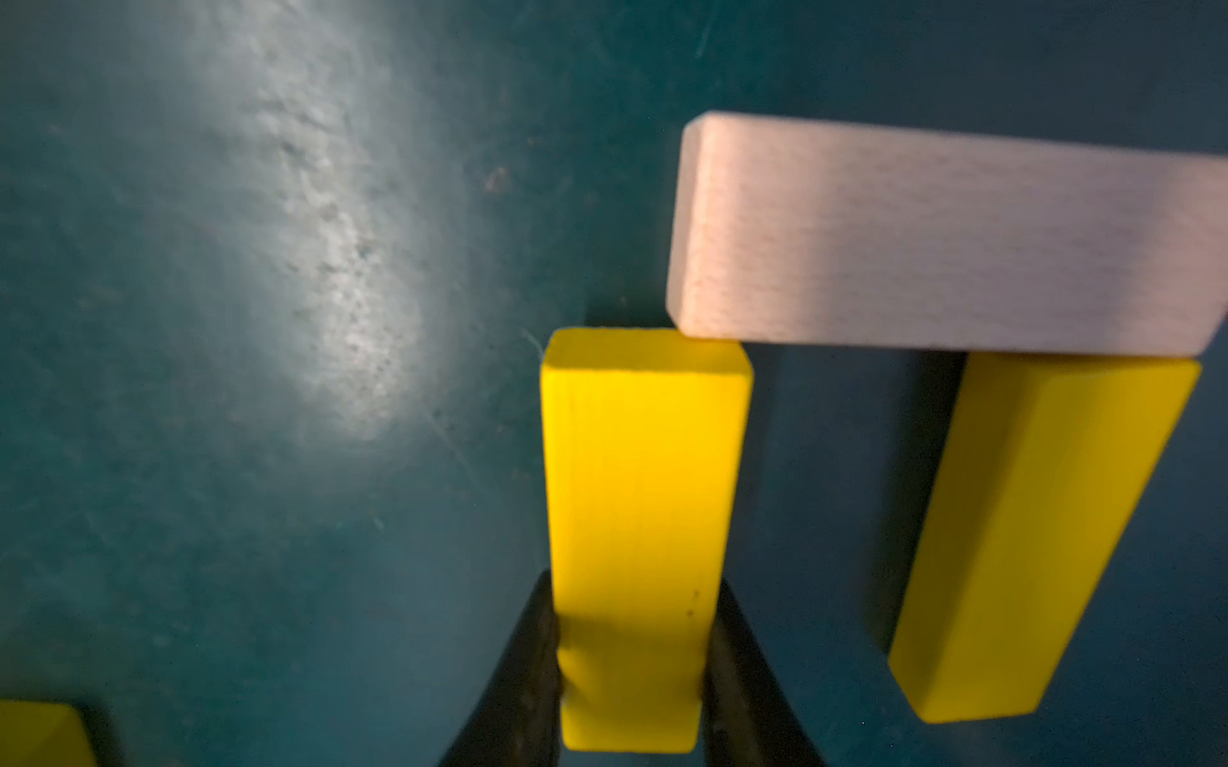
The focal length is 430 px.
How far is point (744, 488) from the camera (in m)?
0.095
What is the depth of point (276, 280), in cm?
7.4
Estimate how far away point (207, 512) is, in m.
0.090
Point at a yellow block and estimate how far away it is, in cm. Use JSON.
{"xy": [645, 395], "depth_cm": 6.3}
